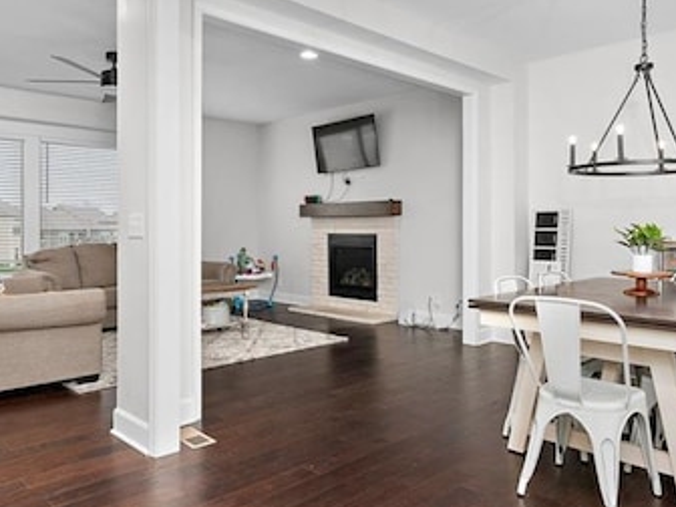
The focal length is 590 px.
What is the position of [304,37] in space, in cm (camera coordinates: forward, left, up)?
(387, 23, 145)

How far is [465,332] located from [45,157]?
5.13 metres

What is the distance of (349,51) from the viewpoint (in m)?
4.20

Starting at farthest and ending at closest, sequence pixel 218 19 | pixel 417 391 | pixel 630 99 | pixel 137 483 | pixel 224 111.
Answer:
pixel 224 111 > pixel 630 99 > pixel 417 391 > pixel 218 19 > pixel 137 483

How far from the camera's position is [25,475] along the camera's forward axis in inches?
104

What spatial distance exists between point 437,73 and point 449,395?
266 cm

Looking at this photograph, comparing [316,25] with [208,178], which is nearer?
[316,25]

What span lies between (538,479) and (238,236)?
6.38 m

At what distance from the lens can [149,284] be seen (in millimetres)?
2931

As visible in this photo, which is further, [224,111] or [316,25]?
[224,111]

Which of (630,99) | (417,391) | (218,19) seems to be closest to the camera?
(218,19)

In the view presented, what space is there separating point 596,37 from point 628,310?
316 centimetres

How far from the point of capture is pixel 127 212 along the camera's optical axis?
121 inches

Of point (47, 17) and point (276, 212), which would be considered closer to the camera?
point (47, 17)

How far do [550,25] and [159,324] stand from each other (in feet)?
12.2

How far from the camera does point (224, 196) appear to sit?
828cm

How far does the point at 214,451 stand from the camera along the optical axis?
9.71 feet

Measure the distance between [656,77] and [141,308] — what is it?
4432mm

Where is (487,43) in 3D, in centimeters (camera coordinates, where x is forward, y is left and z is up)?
(503, -128, 181)

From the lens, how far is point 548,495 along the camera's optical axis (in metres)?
2.54

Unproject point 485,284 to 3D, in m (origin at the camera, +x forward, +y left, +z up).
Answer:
(5.52, -1.35, -0.28)

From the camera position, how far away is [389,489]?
257 cm

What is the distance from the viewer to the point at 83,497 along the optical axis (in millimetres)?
2457
